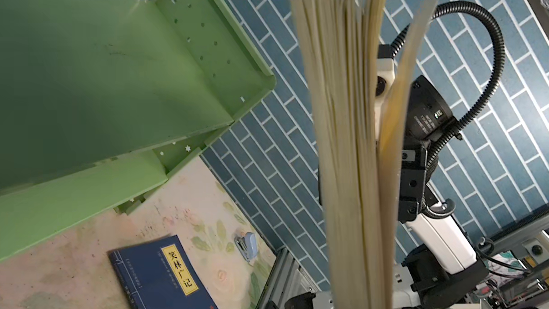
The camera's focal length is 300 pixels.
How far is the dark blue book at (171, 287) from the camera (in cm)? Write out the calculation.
Actual size ≈ 12.2 cm
Edge pixels: (133, 308), (197, 275)
Size in the image = √((197 - 133)² + (308 - 275)²) = 72 px
Distance from the camera = focal length × actual size / size in the image = 300 × 12.2 / 72 = 50.8 cm
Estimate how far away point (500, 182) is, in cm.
78.8
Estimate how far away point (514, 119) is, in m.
0.74
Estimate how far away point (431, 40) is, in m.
0.72
